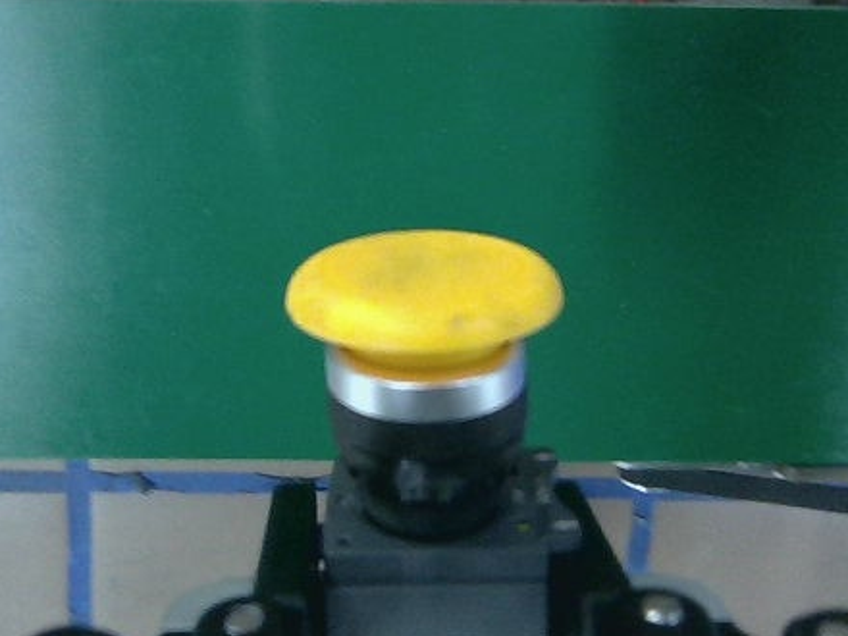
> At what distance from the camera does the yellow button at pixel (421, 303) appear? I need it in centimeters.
13.4 centimeters
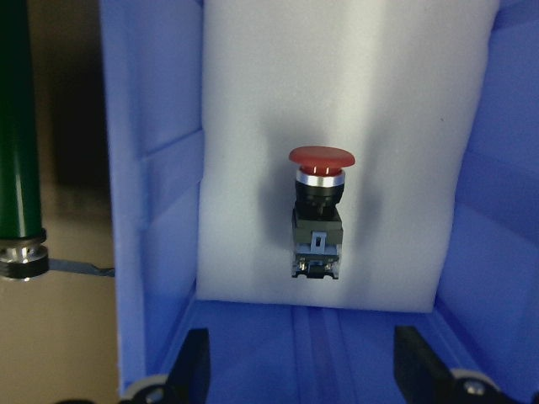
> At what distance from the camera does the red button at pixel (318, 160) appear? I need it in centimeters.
22.5 centimeters
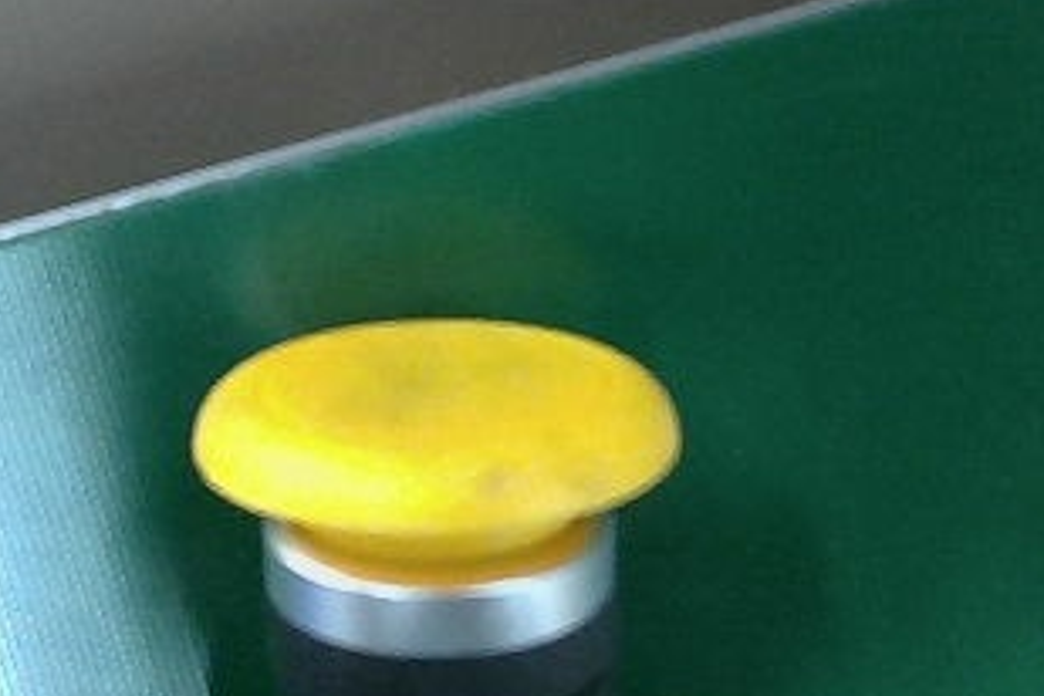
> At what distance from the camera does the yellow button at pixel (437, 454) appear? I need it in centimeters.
13.4 centimeters
